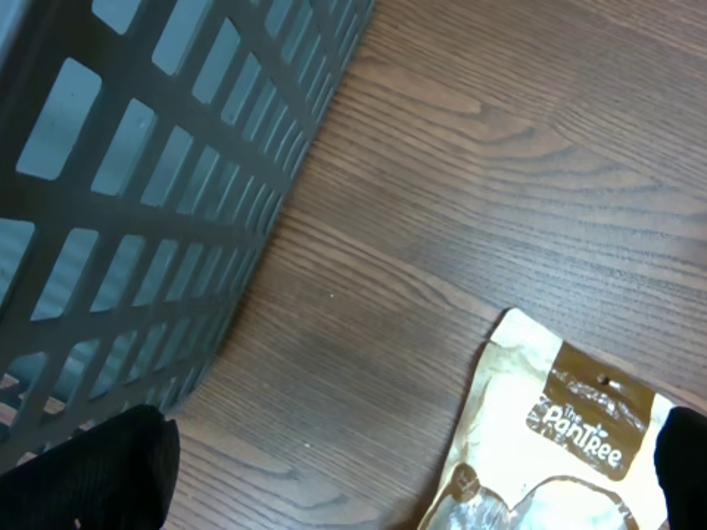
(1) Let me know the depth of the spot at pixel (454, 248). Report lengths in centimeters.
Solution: 32.4
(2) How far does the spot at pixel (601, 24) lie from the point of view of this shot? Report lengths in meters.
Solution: 0.314
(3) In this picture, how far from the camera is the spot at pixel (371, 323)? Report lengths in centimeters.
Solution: 33.1
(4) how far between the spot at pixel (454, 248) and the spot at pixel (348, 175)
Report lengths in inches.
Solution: 3.5
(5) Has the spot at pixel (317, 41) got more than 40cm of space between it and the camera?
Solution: no
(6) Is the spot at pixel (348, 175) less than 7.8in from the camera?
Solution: no
